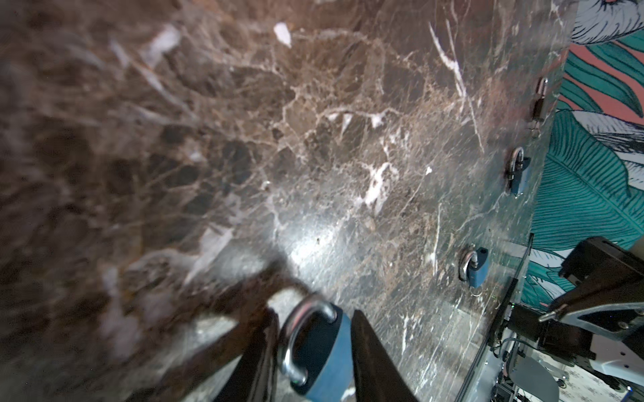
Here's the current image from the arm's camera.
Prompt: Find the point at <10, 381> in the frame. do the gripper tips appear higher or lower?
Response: higher

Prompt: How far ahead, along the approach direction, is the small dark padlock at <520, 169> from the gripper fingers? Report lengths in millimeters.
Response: 257 mm

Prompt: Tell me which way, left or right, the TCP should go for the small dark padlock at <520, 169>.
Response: right

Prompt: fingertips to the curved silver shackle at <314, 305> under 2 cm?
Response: yes

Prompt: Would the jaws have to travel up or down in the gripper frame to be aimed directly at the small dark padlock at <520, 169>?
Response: down

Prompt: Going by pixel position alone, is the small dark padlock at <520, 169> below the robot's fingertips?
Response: no

